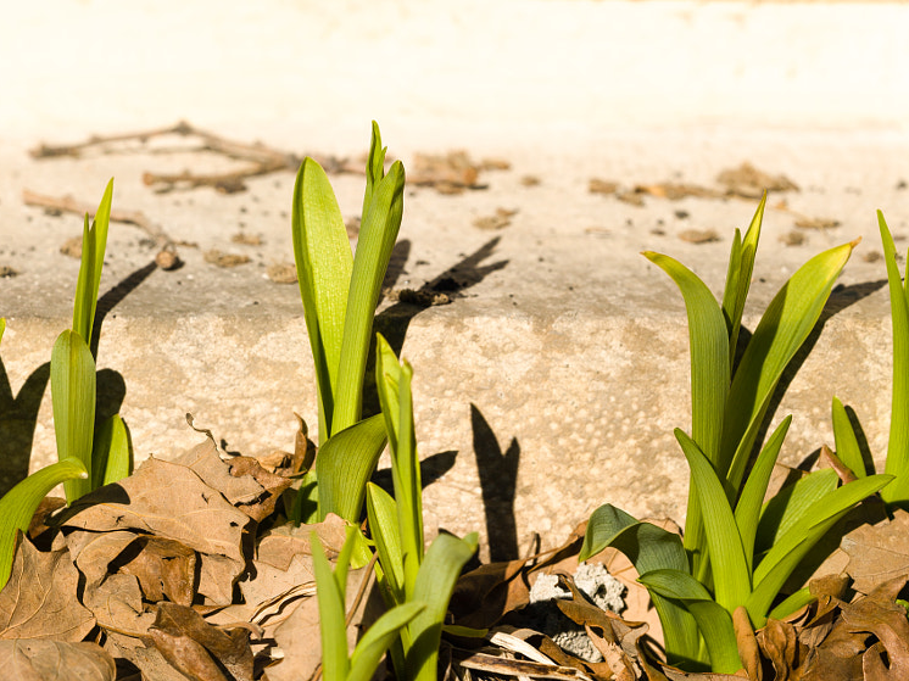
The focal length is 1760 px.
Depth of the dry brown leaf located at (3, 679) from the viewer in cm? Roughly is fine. 54cm
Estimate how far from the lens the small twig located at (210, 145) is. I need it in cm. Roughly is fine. 86cm
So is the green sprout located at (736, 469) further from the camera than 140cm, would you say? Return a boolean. False
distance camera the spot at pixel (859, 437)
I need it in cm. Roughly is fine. 64cm
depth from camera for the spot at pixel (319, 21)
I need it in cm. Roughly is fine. 90cm
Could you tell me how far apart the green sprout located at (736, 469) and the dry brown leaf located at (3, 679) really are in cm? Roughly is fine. 25cm
